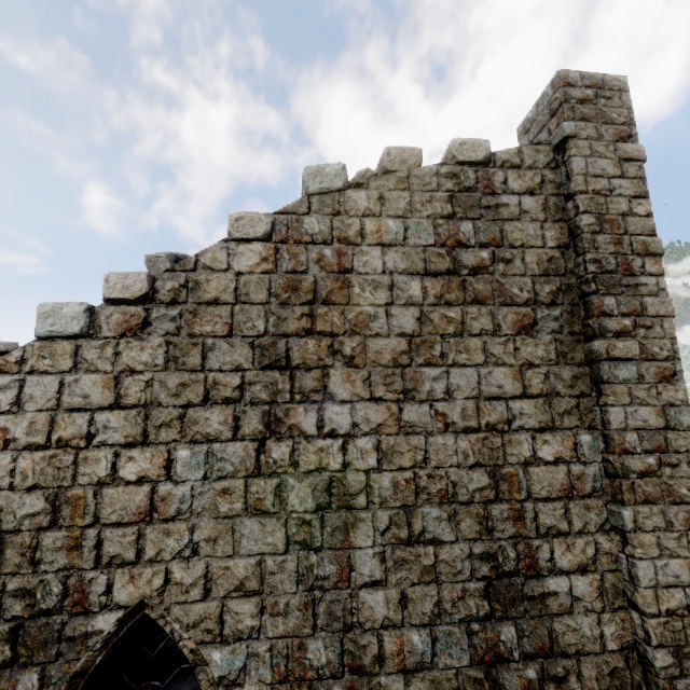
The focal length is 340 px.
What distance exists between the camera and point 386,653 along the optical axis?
430 cm

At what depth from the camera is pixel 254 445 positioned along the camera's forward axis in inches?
183

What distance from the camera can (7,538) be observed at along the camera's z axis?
4117mm

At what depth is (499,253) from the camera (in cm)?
550

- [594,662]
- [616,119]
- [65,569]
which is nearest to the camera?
[65,569]

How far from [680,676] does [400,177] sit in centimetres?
767

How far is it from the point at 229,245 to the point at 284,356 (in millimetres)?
1846

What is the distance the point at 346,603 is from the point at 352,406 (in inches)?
96.5

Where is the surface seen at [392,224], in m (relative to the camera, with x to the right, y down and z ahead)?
(0.75, -1.89, 5.42)

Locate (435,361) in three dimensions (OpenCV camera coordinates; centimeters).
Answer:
(133, 25, 510)

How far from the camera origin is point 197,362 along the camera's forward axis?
475cm

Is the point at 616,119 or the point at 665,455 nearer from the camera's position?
the point at 665,455

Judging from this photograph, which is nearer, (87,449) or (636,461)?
(87,449)

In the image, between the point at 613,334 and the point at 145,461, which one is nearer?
the point at 145,461

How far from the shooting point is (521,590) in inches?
181

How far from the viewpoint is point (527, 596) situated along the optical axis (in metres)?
4.59

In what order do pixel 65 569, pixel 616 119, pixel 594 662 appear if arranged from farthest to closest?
1. pixel 616 119
2. pixel 594 662
3. pixel 65 569

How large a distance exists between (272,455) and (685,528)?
18.6 feet

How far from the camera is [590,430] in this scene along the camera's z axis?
16.8 ft

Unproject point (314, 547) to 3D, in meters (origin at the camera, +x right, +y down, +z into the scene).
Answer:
(-0.40, 2.62, 4.48)

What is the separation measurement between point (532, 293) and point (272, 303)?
403cm

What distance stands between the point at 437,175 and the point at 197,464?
5.64 meters

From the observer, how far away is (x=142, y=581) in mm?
4211
